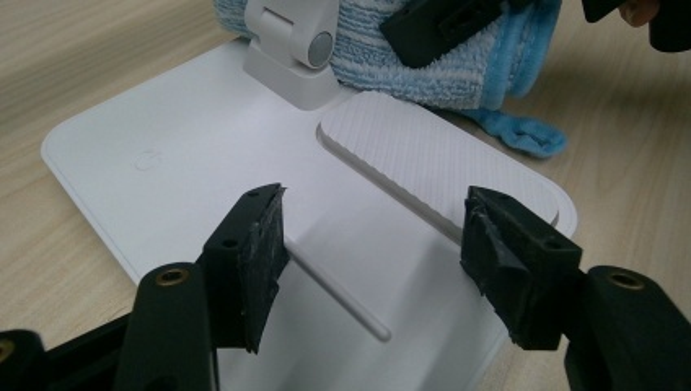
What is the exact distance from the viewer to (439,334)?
88 millimetres

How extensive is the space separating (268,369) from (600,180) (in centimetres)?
15.7

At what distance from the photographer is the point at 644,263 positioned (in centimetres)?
13.1

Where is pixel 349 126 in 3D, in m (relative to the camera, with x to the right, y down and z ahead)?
(0.002, -0.028, 0.142)

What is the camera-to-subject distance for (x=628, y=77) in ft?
0.673

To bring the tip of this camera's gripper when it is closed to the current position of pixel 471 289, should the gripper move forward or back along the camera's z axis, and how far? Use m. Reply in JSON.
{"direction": "back", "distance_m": 0.018}

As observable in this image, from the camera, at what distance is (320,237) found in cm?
10.8

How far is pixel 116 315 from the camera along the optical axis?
4.34 inches

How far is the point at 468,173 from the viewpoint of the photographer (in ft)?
0.412

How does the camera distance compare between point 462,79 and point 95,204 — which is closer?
point 95,204

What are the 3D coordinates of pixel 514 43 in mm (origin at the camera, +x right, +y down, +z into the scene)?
(64, -58, 134)

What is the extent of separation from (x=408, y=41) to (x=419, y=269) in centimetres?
8.9

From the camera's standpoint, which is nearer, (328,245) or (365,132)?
(328,245)

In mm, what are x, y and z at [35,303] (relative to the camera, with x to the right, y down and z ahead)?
(-98, 34, 111)

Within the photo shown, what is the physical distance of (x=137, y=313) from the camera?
0.054 metres

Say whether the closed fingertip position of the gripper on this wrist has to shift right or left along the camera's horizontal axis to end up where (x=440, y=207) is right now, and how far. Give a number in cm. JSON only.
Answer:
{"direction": "right", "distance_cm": 2.0}

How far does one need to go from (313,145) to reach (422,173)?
44 millimetres

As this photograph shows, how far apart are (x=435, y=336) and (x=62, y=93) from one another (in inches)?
7.94

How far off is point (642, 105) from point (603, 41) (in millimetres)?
65

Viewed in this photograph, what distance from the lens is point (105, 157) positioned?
0.132 meters

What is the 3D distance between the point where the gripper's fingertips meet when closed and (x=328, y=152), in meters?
0.039

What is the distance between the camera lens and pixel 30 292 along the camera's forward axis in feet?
0.371

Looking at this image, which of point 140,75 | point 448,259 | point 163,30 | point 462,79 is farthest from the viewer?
point 163,30

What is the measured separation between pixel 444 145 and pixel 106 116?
0.137 m

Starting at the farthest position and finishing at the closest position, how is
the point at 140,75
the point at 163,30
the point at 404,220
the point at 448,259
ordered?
the point at 163,30 > the point at 140,75 > the point at 404,220 > the point at 448,259

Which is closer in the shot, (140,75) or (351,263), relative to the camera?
(351,263)

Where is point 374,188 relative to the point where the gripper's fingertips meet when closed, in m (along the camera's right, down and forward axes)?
(0.001, -0.010, 0.017)
